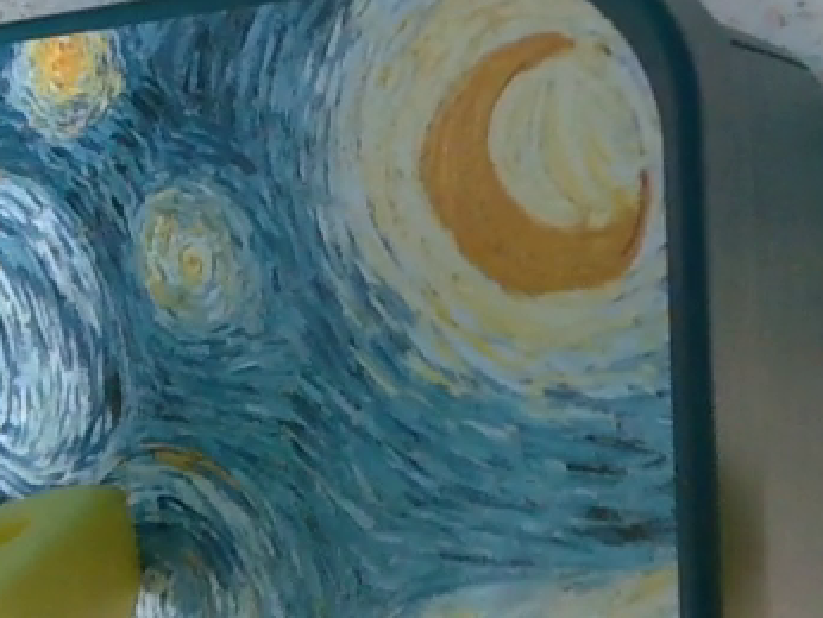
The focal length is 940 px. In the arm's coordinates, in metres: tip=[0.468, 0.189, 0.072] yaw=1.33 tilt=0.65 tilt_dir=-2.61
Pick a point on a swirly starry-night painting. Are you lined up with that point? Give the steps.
Swirly starry-night painting: at (300, 272)
Spot straight below the gripper: (505, 531)
Gap right in the picture: about -0.011 m
Gap up in the picture: about 0.027 m
Picture right, in the arm's axes = (cos(yaw), sin(yaw)) = (cos(1.33), sin(1.33)) = (0.238, 0.971)
Picture up, in the arm's axes = (-sin(yaw), cos(yaw)) = (-0.971, 0.238)
Move = gap right * picture right + gap up * picture up = -0.011 * (0.238, 0.971) + 0.027 * (-0.971, 0.238) = (-0.029, -0.004) m
Goal = tip + move = (0.468, 0.189) + (-0.029, -0.004) = (0.439, 0.185) m
Distance to move = sqrt((-0.029)^2 + (-0.004)^2) = 0.029 m
Lined up (within 0.02 m)? 0.029 >= 0.02, so no
